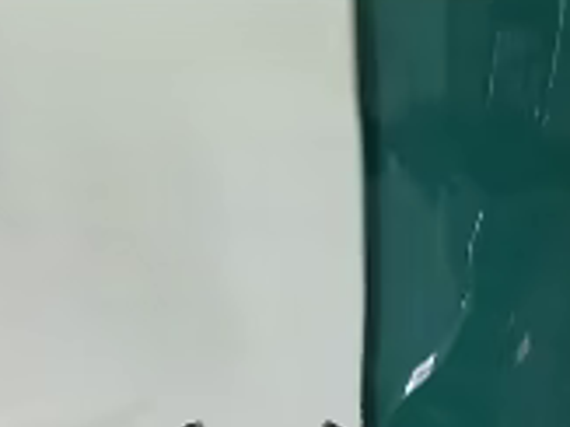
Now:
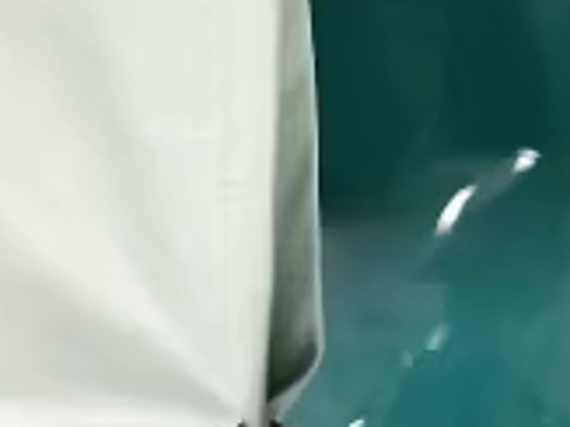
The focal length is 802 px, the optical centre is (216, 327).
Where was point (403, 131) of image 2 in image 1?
out of view
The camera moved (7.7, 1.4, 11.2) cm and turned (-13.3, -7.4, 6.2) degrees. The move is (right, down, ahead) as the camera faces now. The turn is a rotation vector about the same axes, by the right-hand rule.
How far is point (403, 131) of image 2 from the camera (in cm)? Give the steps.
Same point in image 1: out of view, so can't triangulate
Depth ≈ 21.1 cm
